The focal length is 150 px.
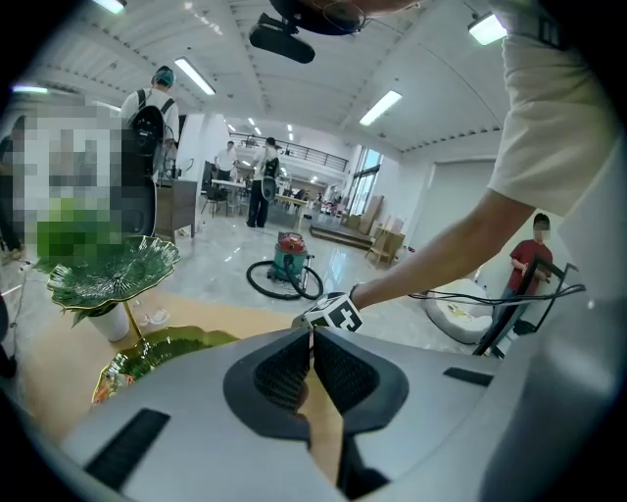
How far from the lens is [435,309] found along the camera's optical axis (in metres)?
1.337

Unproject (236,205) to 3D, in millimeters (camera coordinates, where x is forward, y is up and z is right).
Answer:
(3279, 1177, -1828)

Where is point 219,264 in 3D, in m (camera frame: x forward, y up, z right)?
(1.539, -0.118, -1.054)

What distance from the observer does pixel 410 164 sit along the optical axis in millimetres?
2762

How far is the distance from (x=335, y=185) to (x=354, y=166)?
978 millimetres

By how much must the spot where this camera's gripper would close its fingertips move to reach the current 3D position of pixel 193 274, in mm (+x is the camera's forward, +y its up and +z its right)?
(1153, -151, -1207)

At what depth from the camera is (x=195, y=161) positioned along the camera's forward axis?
337.4cm

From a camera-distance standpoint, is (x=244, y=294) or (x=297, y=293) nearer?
(x=244, y=294)

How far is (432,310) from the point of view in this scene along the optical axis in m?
1.362

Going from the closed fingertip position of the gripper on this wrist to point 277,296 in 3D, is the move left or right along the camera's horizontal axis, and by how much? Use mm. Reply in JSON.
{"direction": "left", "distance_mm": 308}

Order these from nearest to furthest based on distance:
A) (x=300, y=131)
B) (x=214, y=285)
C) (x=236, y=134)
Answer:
(x=214, y=285) < (x=300, y=131) < (x=236, y=134)

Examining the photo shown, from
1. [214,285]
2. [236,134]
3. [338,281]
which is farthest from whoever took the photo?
[236,134]

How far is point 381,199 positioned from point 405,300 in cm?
294.7

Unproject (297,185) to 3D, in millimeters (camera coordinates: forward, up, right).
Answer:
(5262, 2560, -553)

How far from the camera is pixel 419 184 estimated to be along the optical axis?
2.613 meters

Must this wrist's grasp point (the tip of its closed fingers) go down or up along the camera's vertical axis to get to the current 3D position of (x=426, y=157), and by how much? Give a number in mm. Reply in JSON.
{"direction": "up", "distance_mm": 2136}

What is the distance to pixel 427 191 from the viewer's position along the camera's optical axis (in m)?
2.483

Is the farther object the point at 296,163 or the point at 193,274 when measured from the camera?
the point at 296,163

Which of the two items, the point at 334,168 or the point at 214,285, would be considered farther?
the point at 334,168

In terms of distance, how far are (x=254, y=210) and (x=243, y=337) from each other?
2.901m

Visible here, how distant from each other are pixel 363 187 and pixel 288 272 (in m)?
4.124

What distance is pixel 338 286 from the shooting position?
5.363ft

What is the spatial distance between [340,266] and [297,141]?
489.5 centimetres

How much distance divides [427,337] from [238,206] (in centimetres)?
408.7

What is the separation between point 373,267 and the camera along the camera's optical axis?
7.972 feet

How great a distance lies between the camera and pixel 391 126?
7.963 feet

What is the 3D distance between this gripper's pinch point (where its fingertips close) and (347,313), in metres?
0.146
